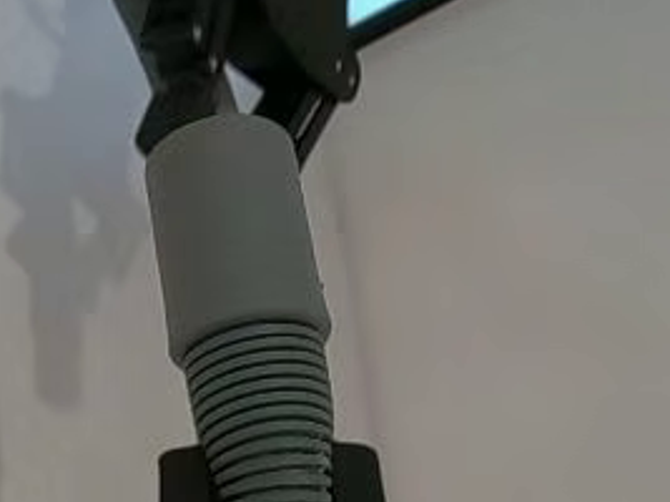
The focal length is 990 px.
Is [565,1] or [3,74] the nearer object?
[3,74]

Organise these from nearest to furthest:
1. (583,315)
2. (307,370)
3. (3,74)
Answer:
(307,370) → (3,74) → (583,315)

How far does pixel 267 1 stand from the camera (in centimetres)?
31.3

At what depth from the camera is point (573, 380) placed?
704 mm

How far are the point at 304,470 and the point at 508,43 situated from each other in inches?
30.83

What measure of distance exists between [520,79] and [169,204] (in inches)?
28.71

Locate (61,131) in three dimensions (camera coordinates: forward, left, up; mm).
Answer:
(474, 132, 57)

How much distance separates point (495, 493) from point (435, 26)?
18.36 inches

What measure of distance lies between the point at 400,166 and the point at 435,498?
0.314 m

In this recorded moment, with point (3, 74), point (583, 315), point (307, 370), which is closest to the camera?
point (307, 370)

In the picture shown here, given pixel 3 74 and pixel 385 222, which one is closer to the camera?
pixel 3 74

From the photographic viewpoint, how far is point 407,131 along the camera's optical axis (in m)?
0.914

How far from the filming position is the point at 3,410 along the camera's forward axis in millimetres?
358

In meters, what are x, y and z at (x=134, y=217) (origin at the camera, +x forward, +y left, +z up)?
(0.516, 0.106, 0.018)

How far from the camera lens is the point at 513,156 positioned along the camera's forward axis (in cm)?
83.3

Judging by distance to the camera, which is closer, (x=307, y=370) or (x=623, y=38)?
(x=307, y=370)

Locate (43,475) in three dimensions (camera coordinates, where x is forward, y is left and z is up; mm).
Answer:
(365, 112, -86)

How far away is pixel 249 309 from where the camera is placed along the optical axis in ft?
0.553

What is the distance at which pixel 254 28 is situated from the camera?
32.2 cm

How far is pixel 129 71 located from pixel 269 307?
43.7 centimetres

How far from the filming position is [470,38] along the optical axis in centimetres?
92.9

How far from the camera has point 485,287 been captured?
0.782 m

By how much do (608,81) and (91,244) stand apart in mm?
502
